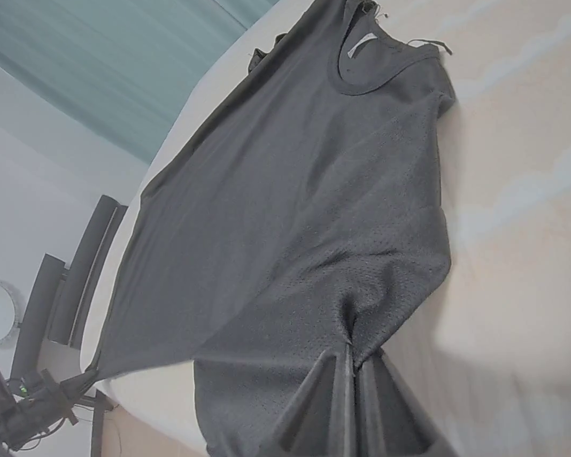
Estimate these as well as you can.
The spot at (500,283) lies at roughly 3.1 inches from the camera.
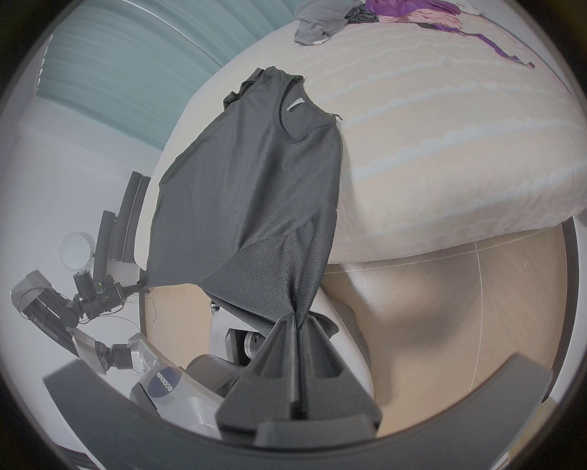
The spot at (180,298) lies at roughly 42.5 inches from the camera.
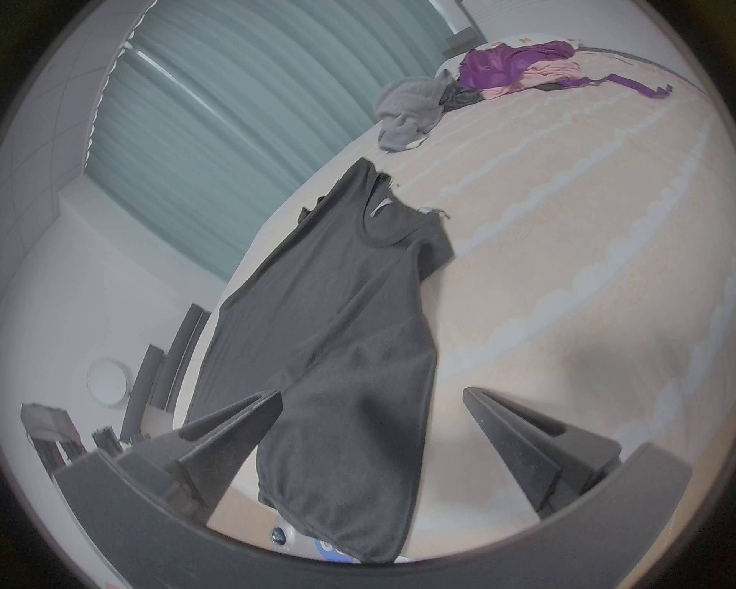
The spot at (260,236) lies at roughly 39.7 inches from the camera.
